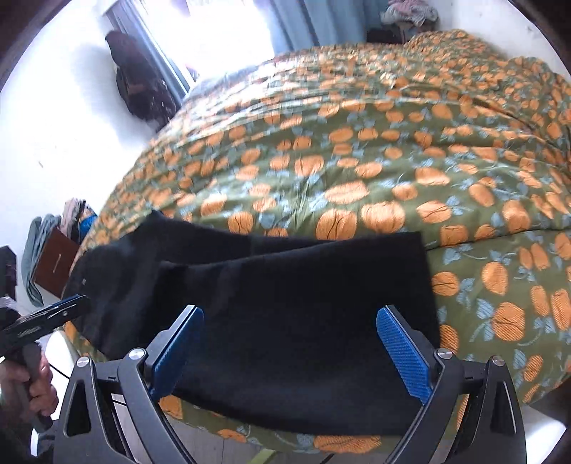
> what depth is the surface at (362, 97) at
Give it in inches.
16.2 inches.
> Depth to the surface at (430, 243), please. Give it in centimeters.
18.4 centimeters.
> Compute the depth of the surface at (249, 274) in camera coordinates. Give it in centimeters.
20.5 centimeters.
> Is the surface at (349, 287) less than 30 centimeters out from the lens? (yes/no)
Yes.
